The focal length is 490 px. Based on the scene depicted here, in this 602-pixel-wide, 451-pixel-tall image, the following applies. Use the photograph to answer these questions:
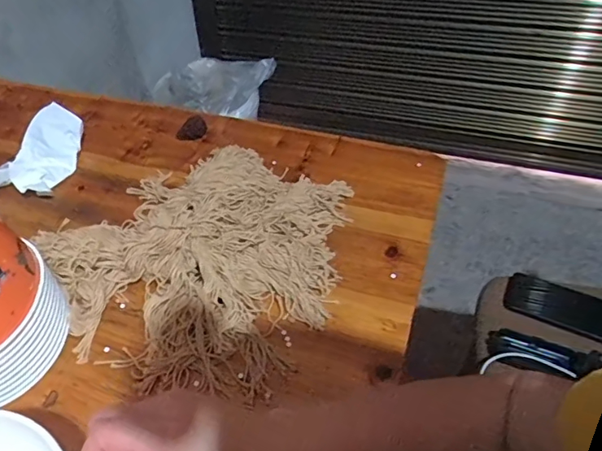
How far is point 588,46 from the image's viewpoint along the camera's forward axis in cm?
39.2

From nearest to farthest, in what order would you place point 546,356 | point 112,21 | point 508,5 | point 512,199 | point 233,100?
point 508,5, point 546,356, point 112,21, point 233,100, point 512,199

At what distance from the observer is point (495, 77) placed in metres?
0.47

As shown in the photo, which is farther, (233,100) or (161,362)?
(233,100)

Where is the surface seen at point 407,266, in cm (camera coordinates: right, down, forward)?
(11.6, 4.5, 55.7)

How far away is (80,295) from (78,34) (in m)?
0.83

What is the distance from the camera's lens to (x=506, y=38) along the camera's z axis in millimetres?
402

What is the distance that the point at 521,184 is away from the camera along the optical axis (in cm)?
164.5

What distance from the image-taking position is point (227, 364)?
0.47 metres

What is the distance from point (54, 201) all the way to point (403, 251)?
456 millimetres

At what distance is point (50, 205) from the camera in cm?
61.7

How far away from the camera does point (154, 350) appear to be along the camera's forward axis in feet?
1.55

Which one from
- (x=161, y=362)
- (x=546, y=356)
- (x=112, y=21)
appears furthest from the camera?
(x=112, y=21)

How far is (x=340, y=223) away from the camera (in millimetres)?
597

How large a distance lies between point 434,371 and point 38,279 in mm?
973

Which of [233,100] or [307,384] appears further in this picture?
[233,100]

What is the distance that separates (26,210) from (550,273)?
135.1 centimetres

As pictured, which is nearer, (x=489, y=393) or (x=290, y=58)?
(x=489, y=393)

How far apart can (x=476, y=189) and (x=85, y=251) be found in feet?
4.48

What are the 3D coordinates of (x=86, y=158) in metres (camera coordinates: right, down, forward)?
(-0.317, -0.100, 0.684)

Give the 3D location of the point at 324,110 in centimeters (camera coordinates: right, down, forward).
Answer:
(8.4, -42.3, 180.7)

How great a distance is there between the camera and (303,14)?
154.4 centimetres

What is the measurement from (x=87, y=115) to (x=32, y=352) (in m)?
0.44
